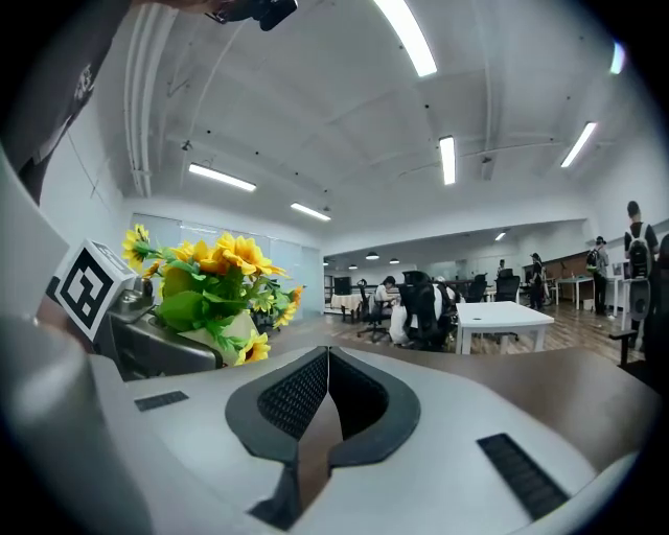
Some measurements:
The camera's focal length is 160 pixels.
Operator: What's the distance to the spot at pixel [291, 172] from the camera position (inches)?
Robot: Looks like 144.0 inches.
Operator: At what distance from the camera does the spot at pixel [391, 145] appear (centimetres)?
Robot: Estimated at 273.6 centimetres.
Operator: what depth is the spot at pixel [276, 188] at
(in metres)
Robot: That's 4.006 metres.
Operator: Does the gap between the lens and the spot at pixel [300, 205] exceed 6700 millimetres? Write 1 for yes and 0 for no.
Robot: 0
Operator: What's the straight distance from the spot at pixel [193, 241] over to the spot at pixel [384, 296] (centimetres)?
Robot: About 412.2 centimetres, straight-line.
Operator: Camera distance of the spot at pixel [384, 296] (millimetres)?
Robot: The depth is 2776 millimetres.
